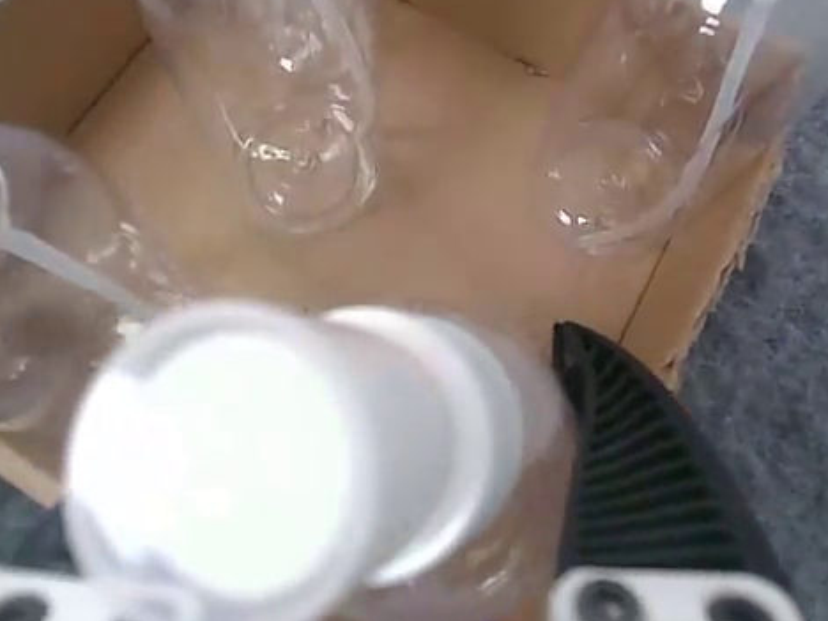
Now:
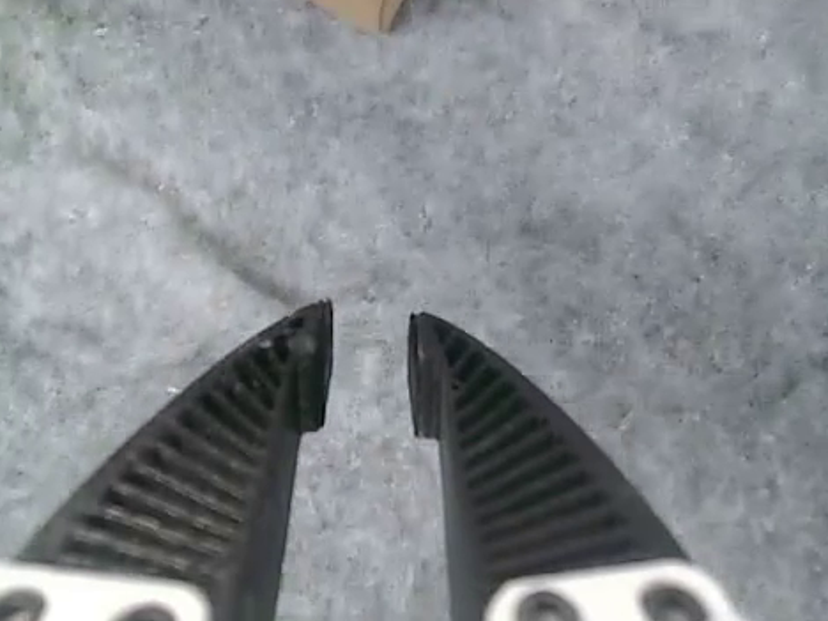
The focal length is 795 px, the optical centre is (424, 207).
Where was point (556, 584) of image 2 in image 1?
on the gripper
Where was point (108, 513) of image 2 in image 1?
on the gripper
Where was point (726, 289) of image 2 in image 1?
out of view
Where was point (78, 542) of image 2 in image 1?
on the gripper
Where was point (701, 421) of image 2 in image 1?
out of view
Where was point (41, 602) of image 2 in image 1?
on the gripper
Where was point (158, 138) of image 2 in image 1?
out of view
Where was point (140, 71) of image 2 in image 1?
out of view
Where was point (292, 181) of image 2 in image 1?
out of view
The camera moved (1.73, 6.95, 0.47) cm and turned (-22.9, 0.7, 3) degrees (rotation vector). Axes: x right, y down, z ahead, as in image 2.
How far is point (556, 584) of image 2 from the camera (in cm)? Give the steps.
Match in image 1: it moves with the camera, so can't triangulate
Estimated depth ≈ 7.8 cm
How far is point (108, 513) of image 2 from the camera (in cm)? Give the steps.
Match in image 1: it moves with the camera, so can't triangulate
Estimated depth ≈ 8.6 cm
